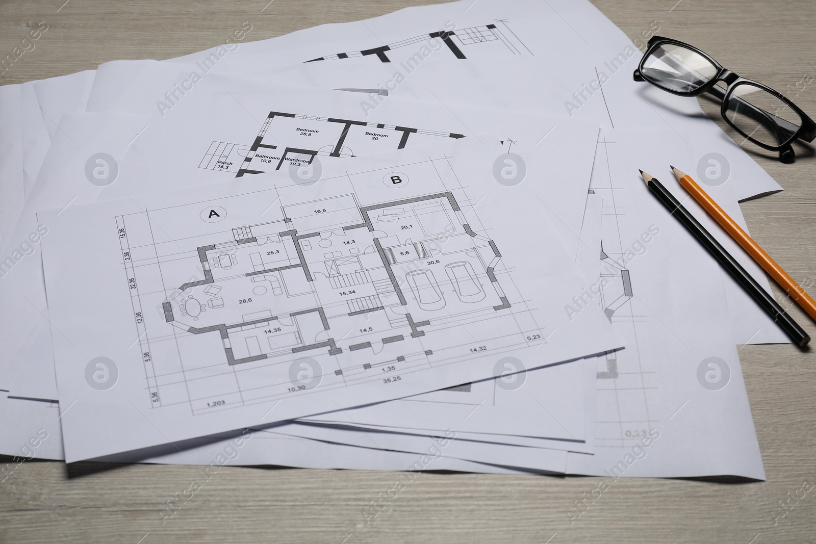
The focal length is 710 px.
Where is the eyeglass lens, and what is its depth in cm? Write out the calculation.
Position in the image: (677, 68)
Endpoints: (643, 63), (716, 73)
Apparent size = √((716 − 643)² + (73 − 63)²) = 74 px
Real size ≈ 5.7 cm
Distance from the camera = focal length × real size / apparent size = 710 × 5.7 / 74 = 54.7 cm
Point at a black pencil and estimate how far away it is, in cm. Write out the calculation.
Position in the image: (728, 261)
Endpoints: (640, 171), (806, 342)
Apparent size = √((806 − 640)² + (342 − 171)²) = 238 px
Real size ≈ 14.8 cm
Distance from the camera = focal length × real size / apparent size = 710 × 14.8 / 238 = 44.2 cm
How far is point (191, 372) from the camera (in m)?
0.391
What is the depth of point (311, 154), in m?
0.497
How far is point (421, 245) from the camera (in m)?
0.443
